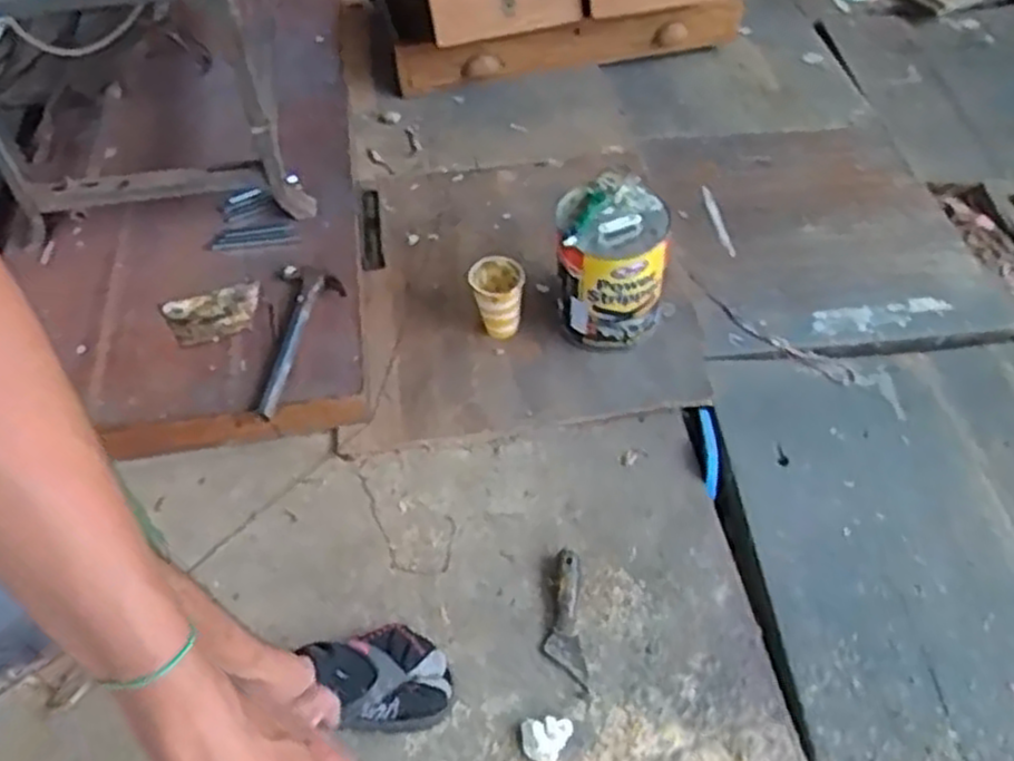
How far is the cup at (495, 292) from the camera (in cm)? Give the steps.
Endpoints: (497, 255), (497, 340)
Physical size ≈ 13.3 cm
Size in pixels = 340 − 255 = 85 px
Focal length ≈ 840 px
Distance = focal length × physical size ÷ size in pixels = 840 × 13.3 ÷ 85 = 131.4 cm
